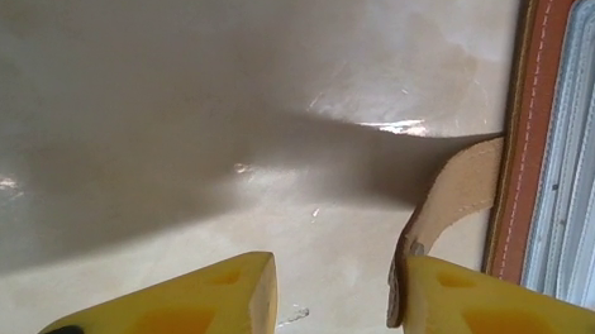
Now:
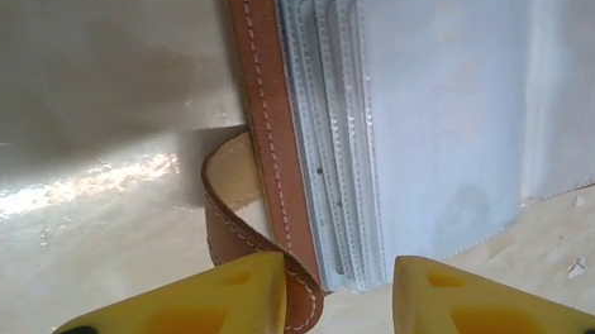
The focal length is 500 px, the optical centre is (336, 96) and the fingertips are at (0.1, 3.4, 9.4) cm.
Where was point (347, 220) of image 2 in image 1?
[565, 239]
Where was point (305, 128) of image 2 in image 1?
[556, 143]
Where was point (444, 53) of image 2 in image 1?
out of view
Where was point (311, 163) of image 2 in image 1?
[550, 178]
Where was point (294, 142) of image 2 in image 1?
[542, 155]
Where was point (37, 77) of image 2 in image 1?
[356, 60]
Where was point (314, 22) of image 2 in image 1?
out of view
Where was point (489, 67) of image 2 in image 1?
out of view
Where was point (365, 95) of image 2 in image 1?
out of view
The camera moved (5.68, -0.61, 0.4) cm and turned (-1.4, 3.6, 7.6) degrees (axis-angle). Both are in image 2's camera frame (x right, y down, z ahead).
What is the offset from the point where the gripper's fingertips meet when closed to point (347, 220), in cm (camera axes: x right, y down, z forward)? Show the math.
In image 1: (565, 239)
Lens distortion: small
Corrected for the turn = (565, 239) rotated by (1.4, -3.6, -7.6) degrees = (542, 194)
Disparity in x = 542 - 347 = 195 px
Pixels from centre = 542 - 336 = 206 px
Depth = (focal length * move right - pixels from centre * move ahead) / disparity = (500 * 5.68 - 206 * 0.4) / 195 = (2840 - 82.4) / 195 = 2757.6 / 195 = 14.1 cm
Right of the camera = (x - centre x) * depth / focal length = (347 - 336) * 14.1 / 500 = 0.3 cm
Down from the camera = (y - centre y) * depth / focal length = (220 - 96) * 14.1 / 500 = 3.5 cm
From the fingertips = (right, down, depth) - fingertips = (0.3, 3.5, 14.1) - (0.1, 3.4, 9.4) = (0.2, 0.1, 4.7) cm
If I closed now, would that point be between the fingertips? no
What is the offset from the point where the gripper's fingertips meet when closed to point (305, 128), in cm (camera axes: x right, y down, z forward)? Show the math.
In image 1: (556, 143)
Lens distortion: small
Corrected for the turn = (556, 143) rotated by (1.4, -3.6, -7.6) degrees = (523, 103)
Disparity in x = 523 - 305 = 218 px
Pixels from centre = 523 - 336 = 187 px
Depth = (focal length * move right - pixels from centre * move ahead) / disparity = (500 * 5.68 - 187 * 0.4) / 218 = (2840 - 74.8) / 218 = 2765.2 / 218 = 12.7 cm
Right of the camera = (x - centre x) * depth / focal length = (305 - 336) * 12.7 / 500 = -0.8 cm
Down from the camera = (y - centre y) * depth / focal length = (128 - 96) * 12.7 / 500 = 0.8 cm
From the fingertips = (right, down, depth) - fingertips = (-0.8, 0.8, 12.7) - (0.1, 3.4, 9.4) = (-0.9, -2.6, 3.3) cm
If I closed now, would that point be between the fingertips? no
